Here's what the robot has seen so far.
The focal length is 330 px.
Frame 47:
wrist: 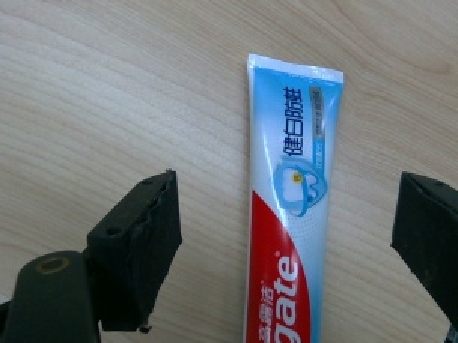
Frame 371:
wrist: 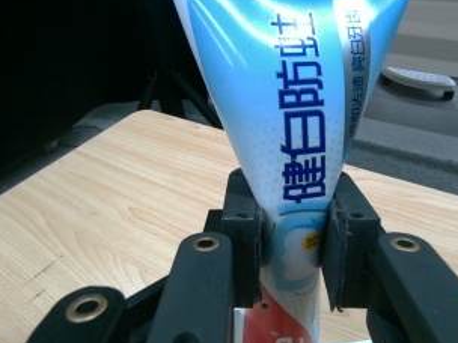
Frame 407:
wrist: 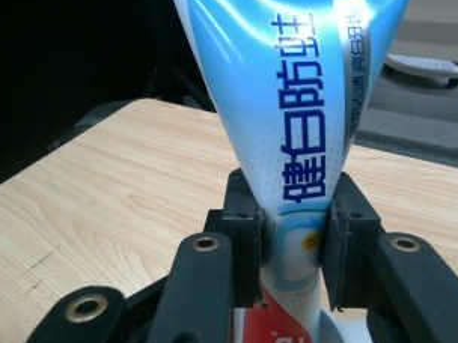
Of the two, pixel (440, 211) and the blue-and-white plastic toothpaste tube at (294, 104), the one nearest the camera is the blue-and-white plastic toothpaste tube at (294, 104).
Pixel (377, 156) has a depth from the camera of 36 cm.
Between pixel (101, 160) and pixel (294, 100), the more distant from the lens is pixel (101, 160).
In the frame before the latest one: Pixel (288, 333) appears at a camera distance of 9 cm.
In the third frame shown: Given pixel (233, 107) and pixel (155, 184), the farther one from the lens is pixel (155, 184).
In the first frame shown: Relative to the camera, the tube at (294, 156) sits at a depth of 17 cm.
